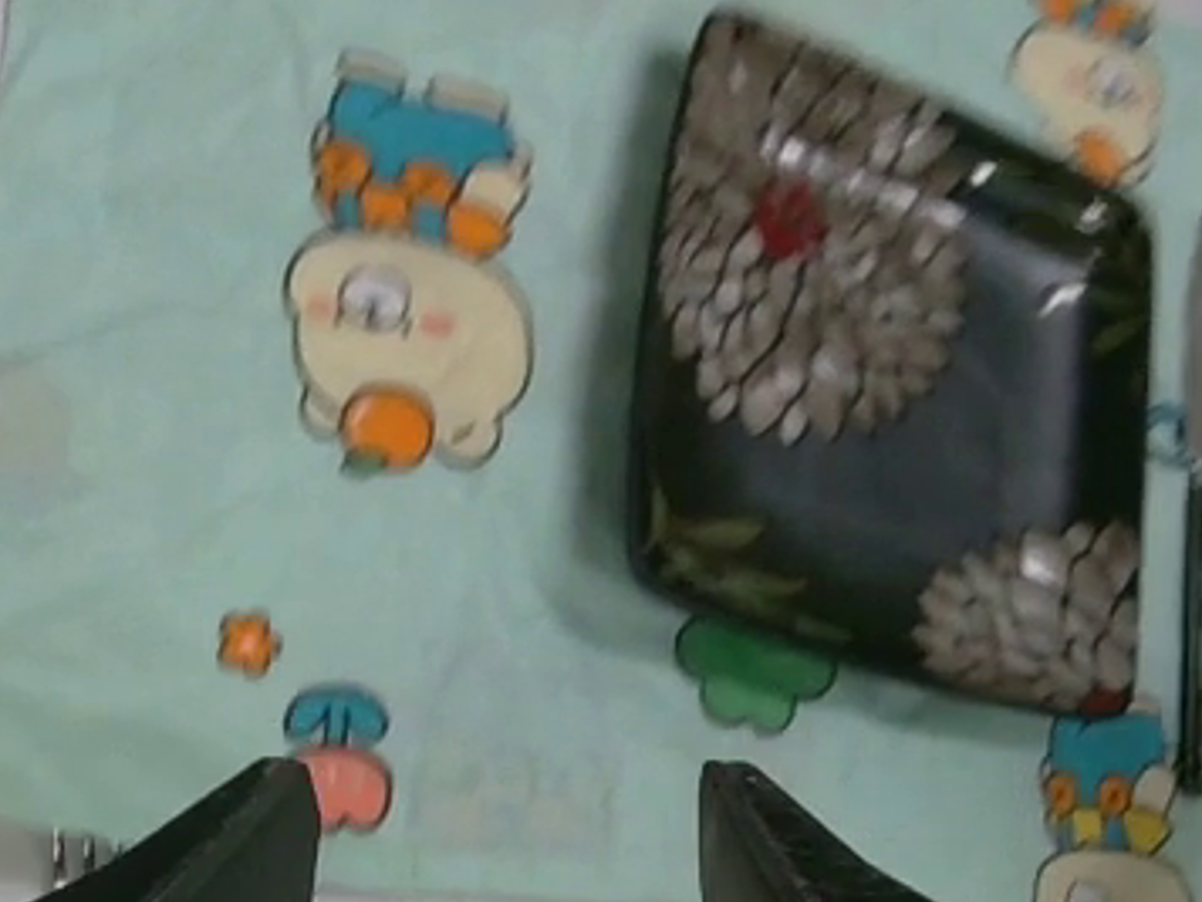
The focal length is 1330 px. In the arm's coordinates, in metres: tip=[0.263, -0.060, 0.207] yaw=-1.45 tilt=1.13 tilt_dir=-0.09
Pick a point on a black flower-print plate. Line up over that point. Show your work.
Black flower-print plate: pixel (889, 420)
Going straight down, the gripper lands at: (206, 851)
Gap right in the image ≈ 0.207 m
Gap up in the image ≈ 0.138 m
Image right, in the arm's axes = (cos(yaw), sin(yaw)) = (cos(-1.45), sin(-1.45)) = (0.121, -0.993)
Image up, in the arm's axes = (-sin(yaw), cos(yaw)) = (0.993, 0.121)
Move = gap right × image right + gap up × image up = 0.207 × (0.121, -0.993) + 0.138 × (0.993, 0.121) = (0.162, -0.189) m
Goal = tip + move = (0.263, -0.060) + (0.162, -0.189) = (0.425, -0.249) m
Distance to move = √(0.162² + (-0.189)²) = 0.249 m
Lined up before moving (within 0.02 m)? 0.249 ≥ 0.02, so no
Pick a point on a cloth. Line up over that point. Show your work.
Cloth: pixel (342, 79)
Going straight down, the gripper lands at: (206, 851)
Gap right in the image ≈ 0.026 m
Gap up in the image ≈ 0.212 m
Image right, in the arm's axes = (cos(yaw), sin(yaw)) = (cos(-1.45), sin(-1.45)) = (0.121, -0.993)
Image up, in the arm's axes = (-sin(yaw), cos(yaw)) = (0.993, 0.121)
Move = gap right × image right + gap up × image up = 0.026 × (0.121, -0.993) + 0.212 × (0.993, 0.121) = (0.214, 0.000) m
Goal = tip + move = (0.263, -0.060) + (0.214, 0.000) = (0.477, -0.060) m
Distance to move = √(0.214² + 0.000²) = 0.214 m
Lined up before moving (within 0.02 m)? 0.214 ≥ 0.02, so no
